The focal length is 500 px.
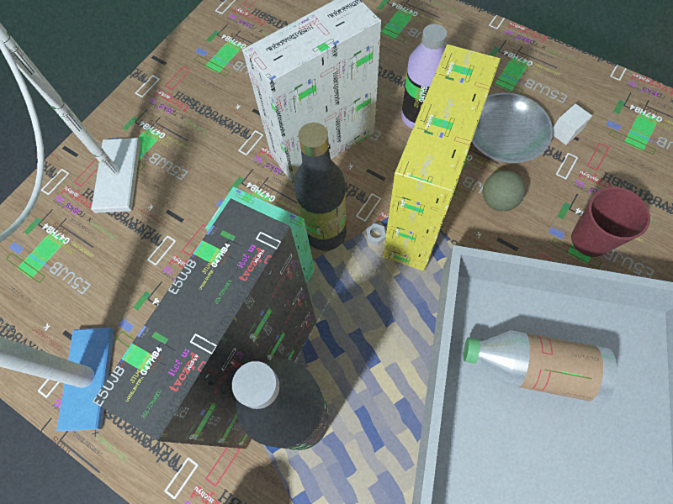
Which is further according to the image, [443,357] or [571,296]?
[571,296]

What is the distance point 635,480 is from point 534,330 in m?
0.197

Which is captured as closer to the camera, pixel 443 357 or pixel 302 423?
pixel 302 423

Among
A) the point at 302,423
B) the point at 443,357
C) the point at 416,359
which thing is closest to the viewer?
the point at 302,423

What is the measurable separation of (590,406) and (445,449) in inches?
7.36

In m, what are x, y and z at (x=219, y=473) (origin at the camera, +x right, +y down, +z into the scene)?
(-0.139, 0.265, 0.597)

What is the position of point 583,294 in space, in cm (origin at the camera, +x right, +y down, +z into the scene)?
(32.2, 5.5, 65.0)

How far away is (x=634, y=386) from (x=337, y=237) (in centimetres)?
41.5

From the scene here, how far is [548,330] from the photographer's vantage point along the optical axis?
64.5cm

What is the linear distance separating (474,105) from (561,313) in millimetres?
309

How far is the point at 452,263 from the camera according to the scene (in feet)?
1.997

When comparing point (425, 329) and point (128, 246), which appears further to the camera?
point (128, 246)

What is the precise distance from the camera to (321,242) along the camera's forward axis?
2.214 feet

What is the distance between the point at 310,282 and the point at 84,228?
0.344 metres

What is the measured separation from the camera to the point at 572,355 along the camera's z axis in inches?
22.41

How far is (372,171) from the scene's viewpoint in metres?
0.750

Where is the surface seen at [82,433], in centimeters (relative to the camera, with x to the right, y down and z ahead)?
(-31.6, 22.6, 62.0)

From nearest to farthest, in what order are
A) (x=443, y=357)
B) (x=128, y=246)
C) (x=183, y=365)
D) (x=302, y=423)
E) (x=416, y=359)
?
(x=183, y=365)
(x=302, y=423)
(x=443, y=357)
(x=416, y=359)
(x=128, y=246)

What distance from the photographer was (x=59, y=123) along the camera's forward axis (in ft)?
5.175

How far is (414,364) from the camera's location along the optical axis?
0.637 m

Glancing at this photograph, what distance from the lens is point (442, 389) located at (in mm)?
552

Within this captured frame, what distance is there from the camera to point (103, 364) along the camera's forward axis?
2.089 ft

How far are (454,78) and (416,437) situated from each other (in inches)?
16.41
